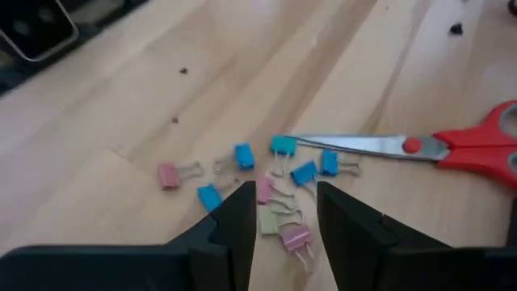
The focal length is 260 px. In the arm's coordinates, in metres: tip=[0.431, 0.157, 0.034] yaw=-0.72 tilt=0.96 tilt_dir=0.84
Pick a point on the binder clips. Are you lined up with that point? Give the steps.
Binder clips: at (266, 182)
Going straight down, the gripper lands at: (277, 220)
Offset right in the picture ≈ -0.006 m
Offset up in the picture ≈ 0.022 m
Picture right, in the arm's axes = (cos(yaw), sin(yaw)) = (cos(-0.72), sin(-0.72)) = (0.752, -0.659)
Picture up, in the arm's axes = (-sin(yaw), cos(yaw)) = (0.659, 0.752)
Move = offset right × picture right + offset up × picture up = -0.006 × (0.752, -0.659) + 0.022 × (0.659, 0.752) = (0.010, 0.020) m
New position = tip + move = (0.431, 0.157) + (0.010, 0.020) = (0.441, 0.177) m
Distance to move = √(0.010² + 0.020²) = 0.022 m
Lined up (within 0.02 m)? 0.022 ≥ 0.02, so no
